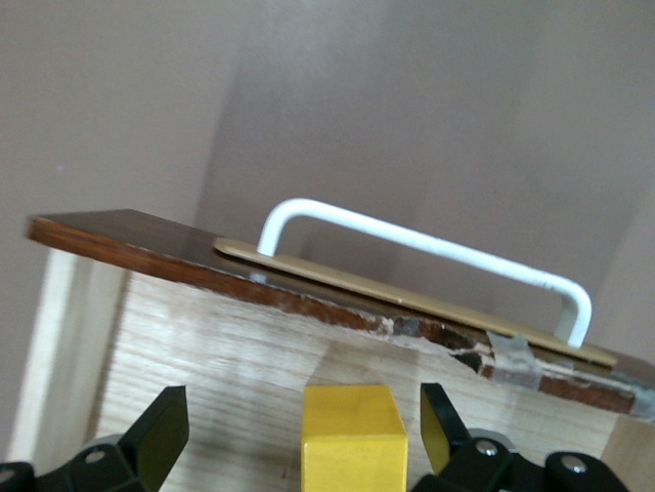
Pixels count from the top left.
Query: what is distance of the white handle at pixel (431, 245) to the camera
[meters]
Result: 0.188
Query: For this image, determine the depth of the tabletop at pixel (410, 112). [meters]
Result: 0.313
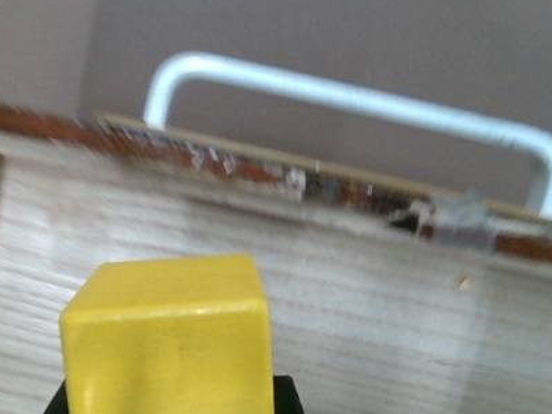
Query: what is distance of the yellow block at pixel (168, 355) to the camera
[meters]
Result: 0.124
Query: For this image, determine the depth of pixel (48, 103). [meters]
Result: 0.340
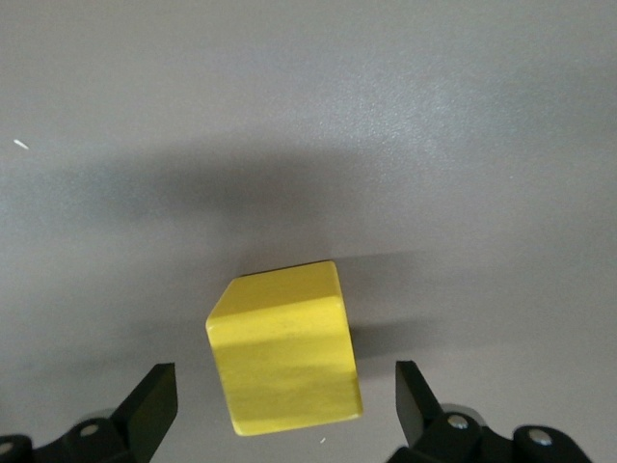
Query: what is distance of the block at pixel (288, 350) to the camera
[meters]
Result: 0.136
Query: For this image, determine the depth of pixel (72, 139). [meters]
Result: 0.169
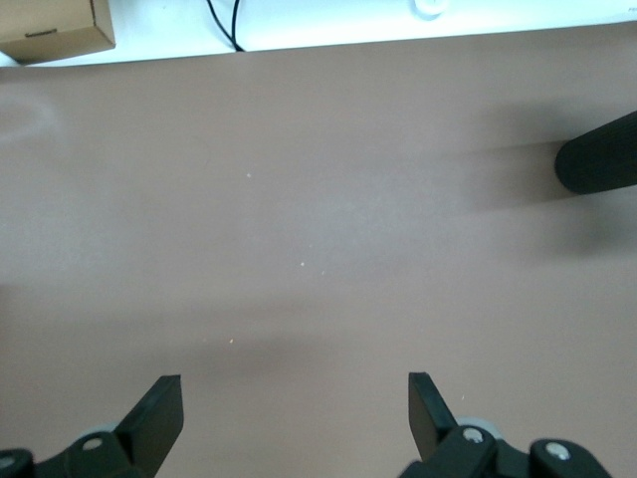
Query: what is distance of pixel (460, 177) to the camera
[meters]
Result: 0.643
Query: For this image, determine the depth of pixel (530, 377). [meters]
Result: 0.631
